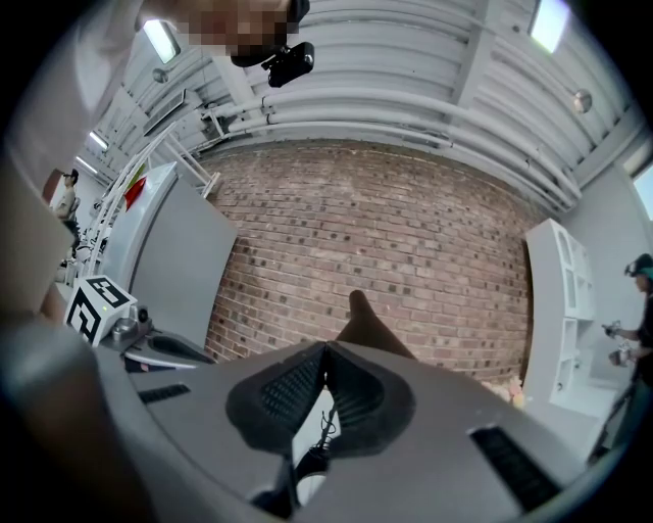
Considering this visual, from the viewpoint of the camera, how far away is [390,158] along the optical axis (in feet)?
3.431

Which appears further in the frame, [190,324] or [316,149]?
[316,149]

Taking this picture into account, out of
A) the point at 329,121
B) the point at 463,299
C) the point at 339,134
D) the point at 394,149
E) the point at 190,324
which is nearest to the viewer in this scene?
the point at 190,324

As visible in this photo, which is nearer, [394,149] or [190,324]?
[190,324]

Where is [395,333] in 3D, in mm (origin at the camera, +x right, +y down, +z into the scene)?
(347, 357, 706)

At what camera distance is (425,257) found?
0.797 m

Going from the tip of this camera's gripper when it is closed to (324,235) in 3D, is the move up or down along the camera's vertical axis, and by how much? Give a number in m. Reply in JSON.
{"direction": "up", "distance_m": 0.215}

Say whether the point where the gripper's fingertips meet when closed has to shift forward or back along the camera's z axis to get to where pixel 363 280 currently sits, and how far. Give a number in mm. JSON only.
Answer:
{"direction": "forward", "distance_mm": 696}

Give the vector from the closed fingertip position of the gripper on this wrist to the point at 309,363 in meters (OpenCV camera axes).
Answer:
(-0.004, 0.009, -0.021)

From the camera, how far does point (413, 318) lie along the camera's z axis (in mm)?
717

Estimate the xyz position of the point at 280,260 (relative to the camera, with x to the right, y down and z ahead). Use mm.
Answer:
(-275, -12, 886)

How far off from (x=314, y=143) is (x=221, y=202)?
0.965 meters

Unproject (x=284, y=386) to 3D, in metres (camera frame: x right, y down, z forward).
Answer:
(-0.021, 0.061, 0.062)

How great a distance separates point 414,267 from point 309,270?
58.7 cm

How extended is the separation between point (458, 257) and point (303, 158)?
134.6 cm

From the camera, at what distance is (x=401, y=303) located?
745mm

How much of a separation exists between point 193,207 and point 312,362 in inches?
32.18

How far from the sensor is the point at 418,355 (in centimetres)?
65.6

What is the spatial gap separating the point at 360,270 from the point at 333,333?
0.361 meters

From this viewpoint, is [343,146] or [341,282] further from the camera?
[343,146]

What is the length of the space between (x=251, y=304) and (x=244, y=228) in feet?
1.739

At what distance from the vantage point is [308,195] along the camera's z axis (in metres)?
1.003

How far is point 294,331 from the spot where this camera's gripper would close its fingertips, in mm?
745

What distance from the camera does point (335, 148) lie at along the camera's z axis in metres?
1.136

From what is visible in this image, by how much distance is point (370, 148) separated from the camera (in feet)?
3.613

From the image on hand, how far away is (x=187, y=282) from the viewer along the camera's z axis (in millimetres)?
591

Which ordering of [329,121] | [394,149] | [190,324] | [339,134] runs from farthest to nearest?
[339,134]
[394,149]
[329,121]
[190,324]
